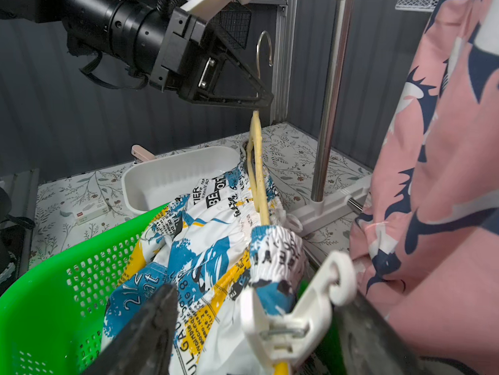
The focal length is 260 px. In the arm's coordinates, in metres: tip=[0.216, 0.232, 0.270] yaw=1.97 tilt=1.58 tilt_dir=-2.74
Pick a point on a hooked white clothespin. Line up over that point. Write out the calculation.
Hooked white clothespin: pixel (283, 338)
Where the gripper would land: (262, 298)
Error right in the image ~ 0.009 m
Error up in the image ~ -0.007 m
Image right, in the arm's axes = (cos(yaw), sin(yaw)) = (cos(1.97), sin(1.97)) = (-0.389, 0.921)
Image up, in the arm's axes = (-sin(yaw), cos(yaw)) = (-0.921, -0.389)
Move = error right * image right + error up * image up = 0.009 * (-0.389, 0.921) + (-0.007) * (-0.921, -0.389) = (0.003, 0.011) m
New position = tip + move = (0.216, 0.232) + (0.003, 0.011) = (0.219, 0.243) m
Distance to move = sqrt(0.003**2 + 0.011**2) = 0.011 m
Already lined up (within 0.02 m)? 0.011 < 0.02, so yes
